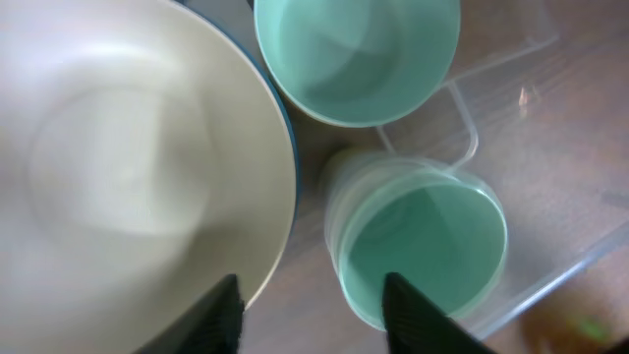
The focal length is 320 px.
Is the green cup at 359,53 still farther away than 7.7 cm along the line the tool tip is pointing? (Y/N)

Y

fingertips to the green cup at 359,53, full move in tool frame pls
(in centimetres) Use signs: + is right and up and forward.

(+3.1, +5.2, +16.7)

